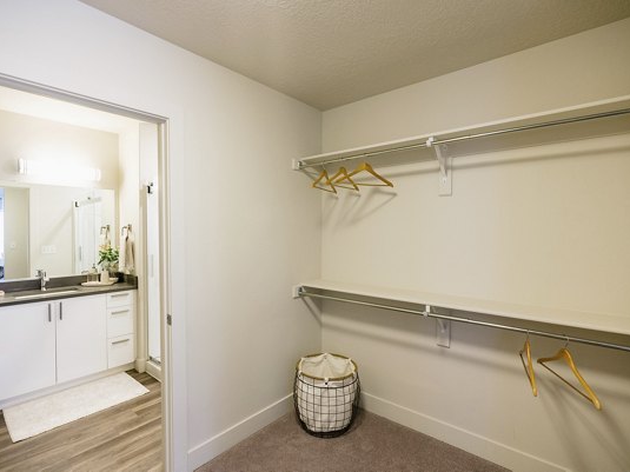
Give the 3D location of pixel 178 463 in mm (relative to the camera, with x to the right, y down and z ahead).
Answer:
(-751, 1246, 1715)

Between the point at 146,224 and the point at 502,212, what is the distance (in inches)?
116

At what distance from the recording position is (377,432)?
213 cm

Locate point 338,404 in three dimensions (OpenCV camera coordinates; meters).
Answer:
(0.15, 1.09, 2.04)

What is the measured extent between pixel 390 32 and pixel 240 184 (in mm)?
1196

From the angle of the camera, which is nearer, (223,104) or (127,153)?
(223,104)

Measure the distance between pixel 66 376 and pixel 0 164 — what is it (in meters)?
1.97

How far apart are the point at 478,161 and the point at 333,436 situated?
6.46ft

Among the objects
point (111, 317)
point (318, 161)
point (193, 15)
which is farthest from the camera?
point (111, 317)

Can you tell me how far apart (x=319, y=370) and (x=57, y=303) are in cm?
232

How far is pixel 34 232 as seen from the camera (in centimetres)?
299

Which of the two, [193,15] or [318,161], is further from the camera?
[318,161]

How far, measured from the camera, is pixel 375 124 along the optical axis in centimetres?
236

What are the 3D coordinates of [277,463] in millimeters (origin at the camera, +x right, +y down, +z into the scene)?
(-225, 1339, 1851)

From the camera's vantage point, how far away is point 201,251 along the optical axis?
6.03 ft

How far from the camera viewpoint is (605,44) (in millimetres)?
1558

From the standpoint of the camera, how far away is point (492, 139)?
1.86m

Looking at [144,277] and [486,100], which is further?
[144,277]

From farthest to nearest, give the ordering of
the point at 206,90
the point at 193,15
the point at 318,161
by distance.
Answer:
the point at 318,161
the point at 206,90
the point at 193,15

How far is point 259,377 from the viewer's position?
7.17 feet

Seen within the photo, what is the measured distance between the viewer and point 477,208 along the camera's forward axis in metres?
1.92

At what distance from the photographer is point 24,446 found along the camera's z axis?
6.66ft

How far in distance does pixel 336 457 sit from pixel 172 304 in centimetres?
133
